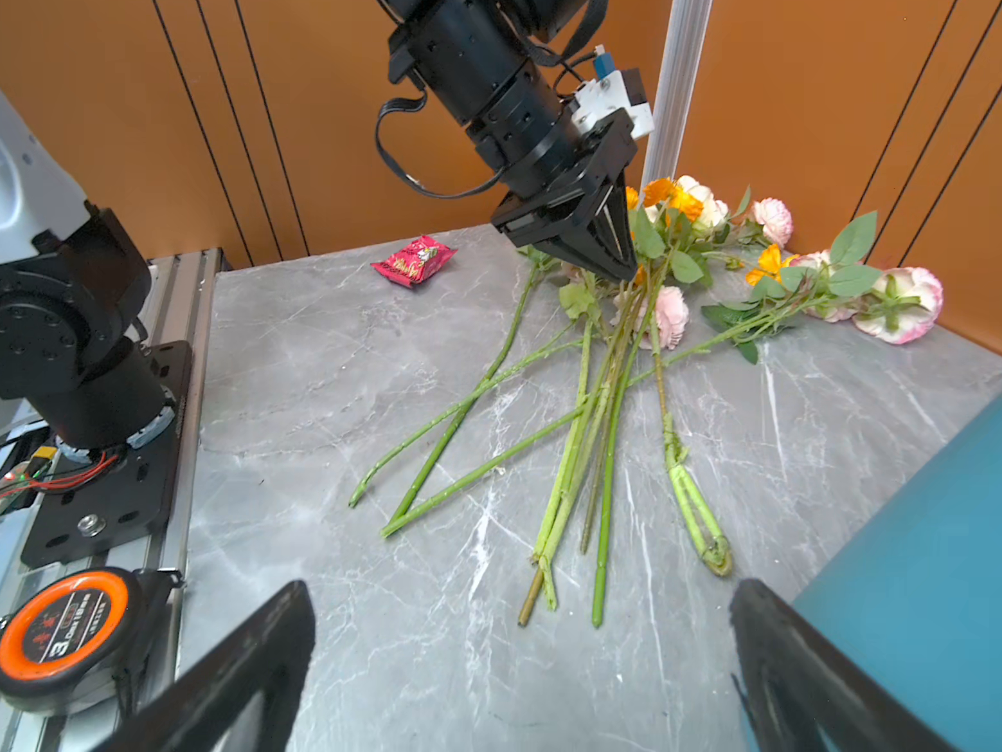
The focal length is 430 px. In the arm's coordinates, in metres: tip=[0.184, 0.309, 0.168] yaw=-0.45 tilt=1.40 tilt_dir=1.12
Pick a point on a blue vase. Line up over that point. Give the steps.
Blue vase: at (1001, 514)
Where the gripper would land: below the image
Offset right in the image ≈ 0.114 m
Offset up in the image ≈ 0.014 m
Image right, in the arm's axes = (cos(yaw), sin(yaw)) = (cos(-0.45), sin(-0.45)) = (0.900, -0.435)
Image up, in the arm's axes = (-sin(yaw), cos(yaw)) = (0.435, 0.900)
Move = offset right × image right + offset up × image up = 0.114 × (0.900, -0.435) + 0.014 × (0.435, 0.900) = (0.109, -0.037) m
Target = tip + move = (0.184, 0.309) + (0.109, -0.037) = (0.293, 0.272) m
Length of the move = √(0.109² + (-0.037)²) = 0.115 m
Lined up already (within 0.02 m)? 0.115 ≥ 0.02, so no
